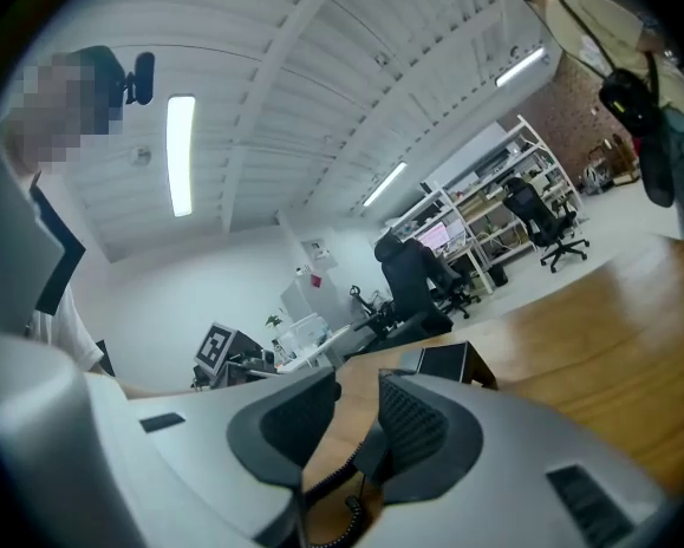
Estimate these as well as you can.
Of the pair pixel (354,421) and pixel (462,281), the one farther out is pixel (462,281).
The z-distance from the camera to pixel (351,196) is 3.88 m.
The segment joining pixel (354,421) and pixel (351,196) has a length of 4.13 m.
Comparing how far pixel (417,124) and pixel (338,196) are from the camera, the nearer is pixel (417,124).
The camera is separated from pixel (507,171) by 2.17 m.
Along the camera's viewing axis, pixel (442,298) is 2.00 m out.
